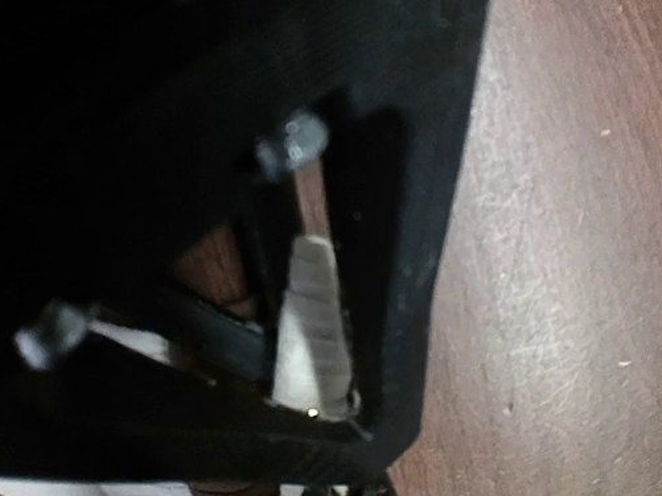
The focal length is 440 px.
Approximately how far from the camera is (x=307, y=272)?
0.301 ft

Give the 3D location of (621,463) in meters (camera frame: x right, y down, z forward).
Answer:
(0.089, 0.067, 0.106)

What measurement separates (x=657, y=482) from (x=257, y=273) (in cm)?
14.5

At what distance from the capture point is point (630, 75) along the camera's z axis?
10.1 centimetres

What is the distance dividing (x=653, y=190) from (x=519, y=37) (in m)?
0.057

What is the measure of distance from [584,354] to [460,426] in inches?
1.54

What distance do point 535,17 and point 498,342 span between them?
8.7 centimetres

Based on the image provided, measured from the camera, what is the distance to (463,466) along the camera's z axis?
106mm

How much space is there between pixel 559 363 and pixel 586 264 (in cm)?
2.7

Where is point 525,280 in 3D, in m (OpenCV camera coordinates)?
(0.048, 0.008, 0.104)

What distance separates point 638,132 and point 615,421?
0.084m

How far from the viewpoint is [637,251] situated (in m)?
0.103

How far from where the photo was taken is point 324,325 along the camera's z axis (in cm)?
8.8

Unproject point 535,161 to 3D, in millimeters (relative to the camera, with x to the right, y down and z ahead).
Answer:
(51, -22, 103)

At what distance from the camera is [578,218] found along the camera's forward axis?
10.3 cm

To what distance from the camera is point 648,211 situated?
103 mm

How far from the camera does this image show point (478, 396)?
105mm

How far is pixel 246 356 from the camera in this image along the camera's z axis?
9.6cm
